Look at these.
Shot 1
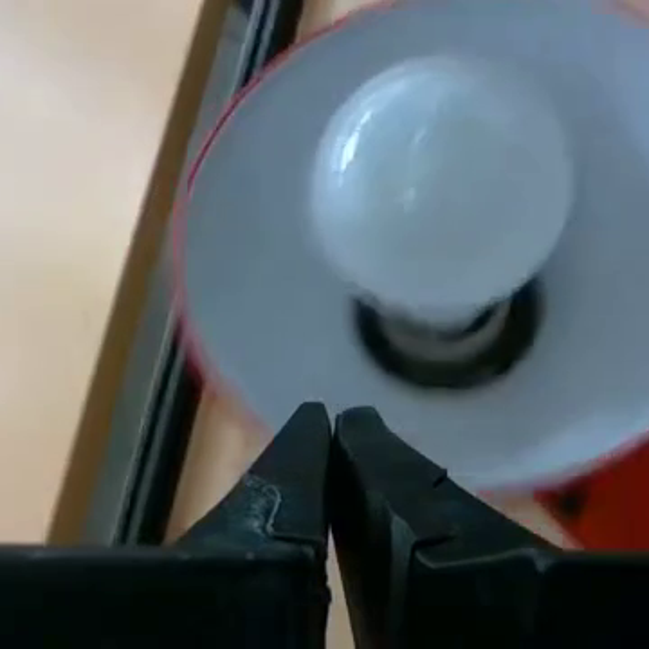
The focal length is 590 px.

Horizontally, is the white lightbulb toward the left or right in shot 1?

right

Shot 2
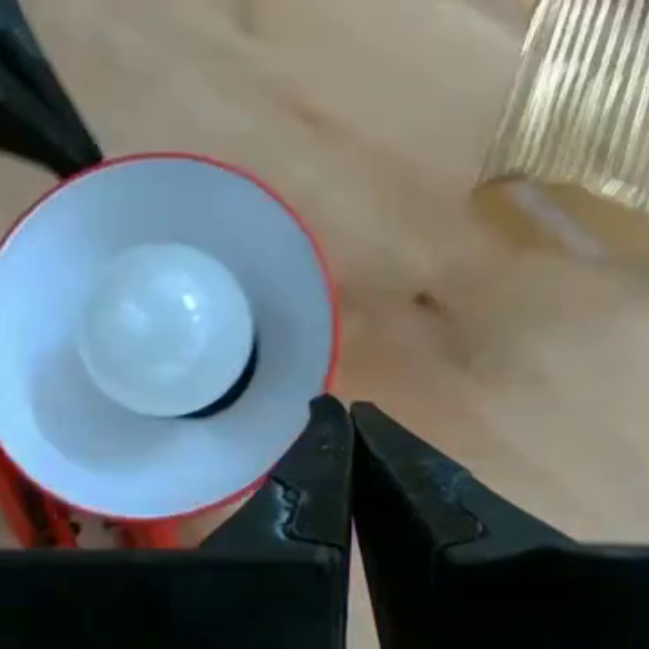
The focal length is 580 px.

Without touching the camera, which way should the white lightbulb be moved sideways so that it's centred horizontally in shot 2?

right

